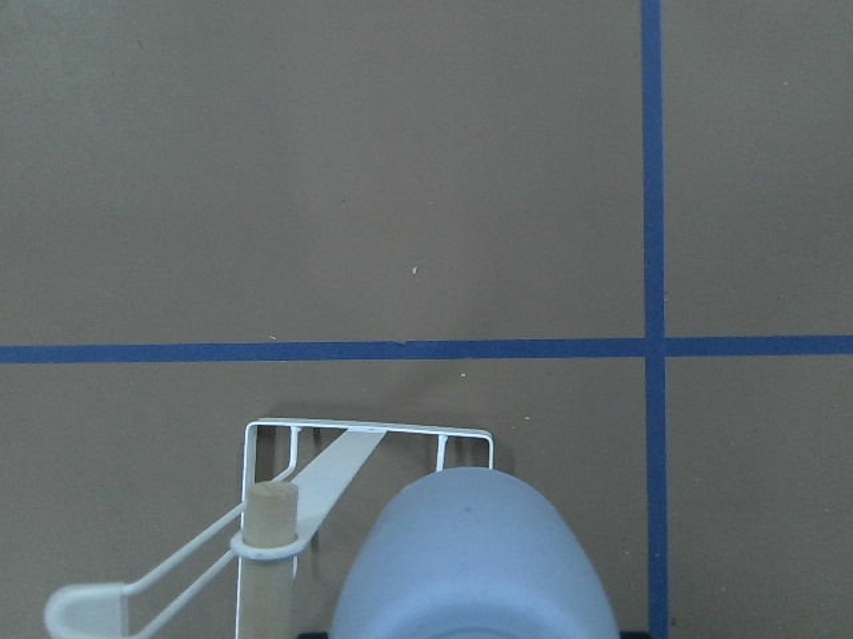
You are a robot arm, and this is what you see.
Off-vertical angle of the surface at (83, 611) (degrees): 89
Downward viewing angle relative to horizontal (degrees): 85
